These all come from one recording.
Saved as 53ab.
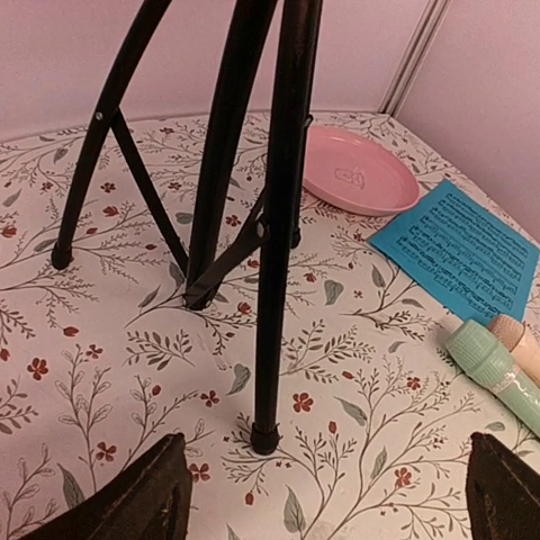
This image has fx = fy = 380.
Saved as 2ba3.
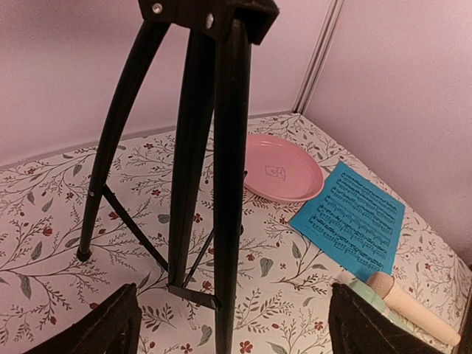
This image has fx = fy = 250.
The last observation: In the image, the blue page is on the right.
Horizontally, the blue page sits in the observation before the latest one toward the right.
